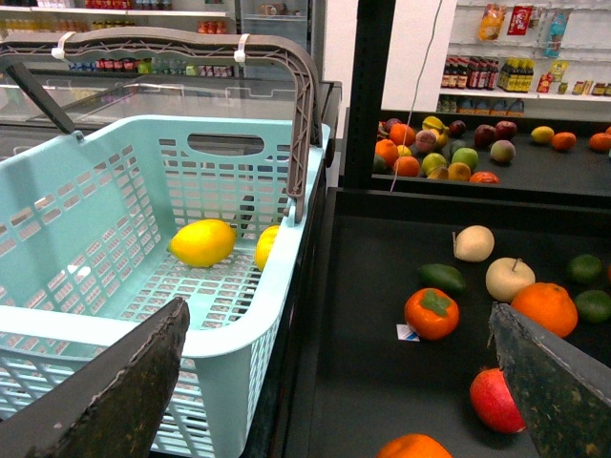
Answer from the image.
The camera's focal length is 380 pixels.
Which is farther from the spot the photo was taken from, pixel [375, 178] or the persimmon at [431, 314]? Answer: pixel [375, 178]
Any idea how far pixel [244, 368] is from the bright yellow oval lemon at [202, 242] in cm? Answer: approx. 29.4 cm
Does the camera see the pale teal basket at [58, 323] at a greater distance than the bright yellow oval lemon at [202, 242]? Answer: no
What's the 3D distance the pale teal basket at [58, 323] to the black shelf tray at [364, 381] in cm? Answer: approx. 46.8 cm
